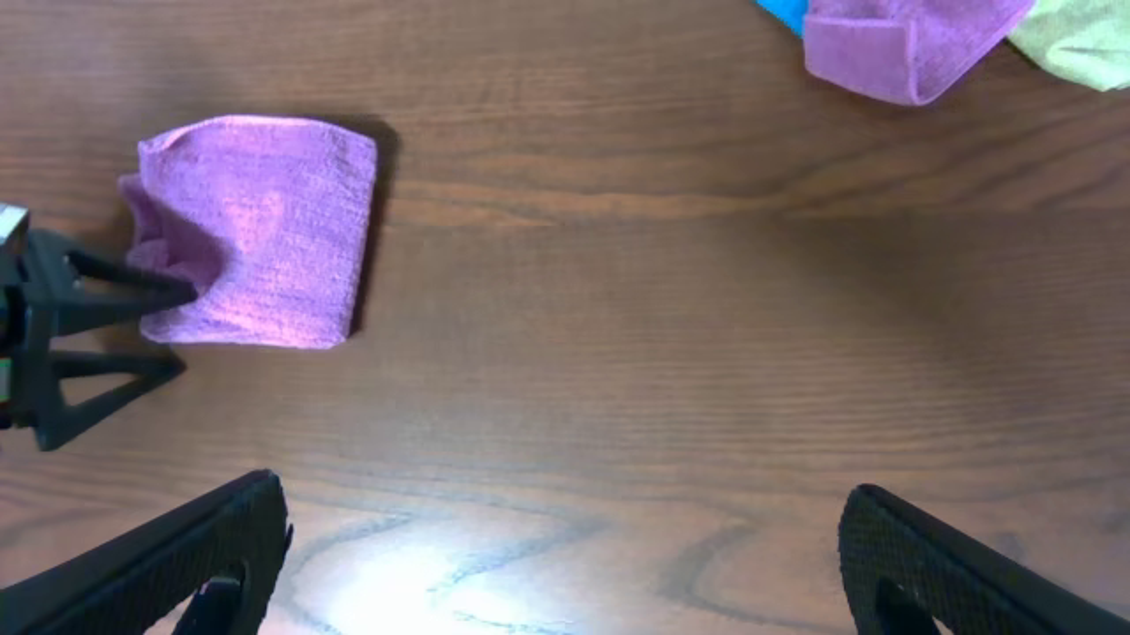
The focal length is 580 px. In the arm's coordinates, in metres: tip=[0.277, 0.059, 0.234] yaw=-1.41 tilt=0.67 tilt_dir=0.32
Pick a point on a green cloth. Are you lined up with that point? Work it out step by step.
Green cloth: at (1072, 34)
Going straight down, the gripper lands at: (614, 473)
Error right in the picture ≈ 0.263 m
Error up in the picture ≈ 0.245 m
Picture right, in the arm's axes = (cos(yaw), sin(yaw)) = (cos(-1.41), sin(-1.41)) = (0.160, -0.987)
Picture up, in the arm's axes = (-sin(yaw), cos(yaw)) = (0.987, 0.160)
Move = error right × picture right + error up × picture up = 0.263 × (0.160, -0.987) + 0.245 × (0.987, 0.160) = (0.284, -0.220) m
Goal = tip + move = (0.277, 0.059) + (0.284, -0.220) = (0.561, -0.161) m
Length of the move = √(0.284² + (-0.220)²) = 0.359 m
Lined up (within 0.02 m)? 0.359 ≥ 0.02, so no
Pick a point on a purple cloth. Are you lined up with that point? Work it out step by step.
Purple cloth: at (249, 193)
Going straight down, the gripper lands at: (614, 473)
Error right in the picture ≈ -0.228 m
Error up in the picture ≈ 0.169 m
Picture right, in the arm's axes = (cos(yaw), sin(yaw)) = (cos(-1.41), sin(-1.41)) = (0.160, -0.987)
Picture up, in the arm's axes = (-sin(yaw), cos(yaw)) = (0.987, 0.160)
Move = error right × picture right + error up × picture up = -0.228 × (0.160, -0.987) + 0.169 × (0.987, 0.160) = (0.130, 0.252) m
Goal = tip + move = (0.277, 0.059) + (0.130, 0.252) = (0.407, 0.311) m
Length of the move = √(0.130² + 0.252²) = 0.284 m
Lined up (within 0.02 m)? 0.284 ≥ 0.02, so no
